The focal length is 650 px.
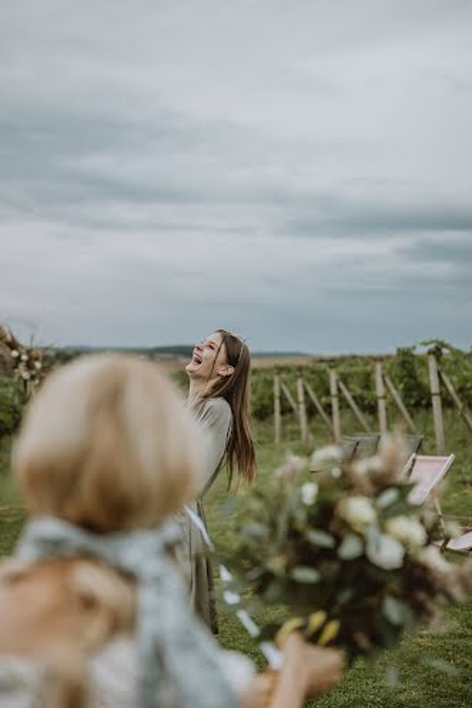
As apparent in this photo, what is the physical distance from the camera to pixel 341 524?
1772 millimetres

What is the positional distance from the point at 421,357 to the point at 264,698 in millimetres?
17592

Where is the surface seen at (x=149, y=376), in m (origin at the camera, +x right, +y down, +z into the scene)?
(-0.18, 0.05, 1.31)

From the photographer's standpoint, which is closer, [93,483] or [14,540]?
[93,483]

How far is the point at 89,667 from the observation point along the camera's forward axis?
3.69ft

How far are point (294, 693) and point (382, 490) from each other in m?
0.61

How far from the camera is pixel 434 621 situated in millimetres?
1732

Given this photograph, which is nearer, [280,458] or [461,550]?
[461,550]

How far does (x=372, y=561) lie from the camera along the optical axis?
169 centimetres

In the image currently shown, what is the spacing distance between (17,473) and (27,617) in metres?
0.27

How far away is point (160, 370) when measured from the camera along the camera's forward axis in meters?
1.42

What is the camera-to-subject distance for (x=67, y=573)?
120cm

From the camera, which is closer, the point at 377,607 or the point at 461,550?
the point at 377,607

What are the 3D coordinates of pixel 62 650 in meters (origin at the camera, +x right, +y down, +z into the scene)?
(-0.30, 0.51, 1.11)

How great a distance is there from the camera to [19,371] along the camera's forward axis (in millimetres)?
9586

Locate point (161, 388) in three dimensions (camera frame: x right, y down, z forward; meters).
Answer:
(-0.15, 0.07, 1.30)

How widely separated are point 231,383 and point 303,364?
2214 cm

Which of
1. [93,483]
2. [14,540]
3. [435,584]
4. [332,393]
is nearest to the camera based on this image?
[93,483]

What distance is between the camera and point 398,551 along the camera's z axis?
5.47 feet

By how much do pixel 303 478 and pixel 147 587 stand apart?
0.86m

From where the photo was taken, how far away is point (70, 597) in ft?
3.88

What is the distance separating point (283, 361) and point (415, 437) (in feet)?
71.9

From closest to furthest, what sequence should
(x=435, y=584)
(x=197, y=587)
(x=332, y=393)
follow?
(x=435, y=584), (x=197, y=587), (x=332, y=393)
